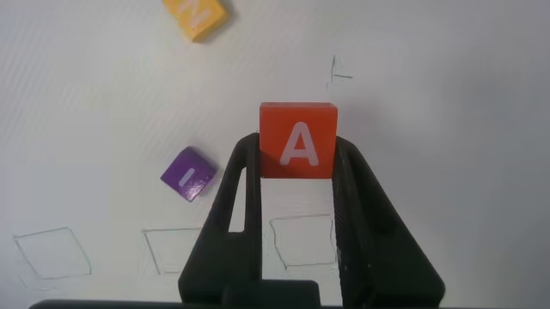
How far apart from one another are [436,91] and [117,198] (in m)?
0.261

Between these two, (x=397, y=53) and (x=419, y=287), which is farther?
(x=397, y=53)

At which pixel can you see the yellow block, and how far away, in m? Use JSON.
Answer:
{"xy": [198, 14], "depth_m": 0.173}

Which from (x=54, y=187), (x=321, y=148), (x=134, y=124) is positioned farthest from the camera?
(x=54, y=187)

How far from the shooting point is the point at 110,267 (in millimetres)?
254

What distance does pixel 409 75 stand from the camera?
0.191m

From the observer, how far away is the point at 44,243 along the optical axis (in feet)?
0.821

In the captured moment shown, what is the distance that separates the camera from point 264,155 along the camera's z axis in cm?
11.7

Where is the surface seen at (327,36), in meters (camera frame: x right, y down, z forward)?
(0.037, -0.082, 0.187)

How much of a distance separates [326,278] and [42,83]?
276mm

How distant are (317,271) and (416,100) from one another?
15.9 cm

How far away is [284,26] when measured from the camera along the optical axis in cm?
18.7

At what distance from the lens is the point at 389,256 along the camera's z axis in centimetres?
7.3

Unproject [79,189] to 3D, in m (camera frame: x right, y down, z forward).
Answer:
(-0.162, 0.027, 0.232)

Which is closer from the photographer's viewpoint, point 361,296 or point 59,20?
point 361,296

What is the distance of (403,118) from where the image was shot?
0.200m

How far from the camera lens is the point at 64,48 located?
0.199 metres

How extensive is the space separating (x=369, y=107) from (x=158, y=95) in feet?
0.506
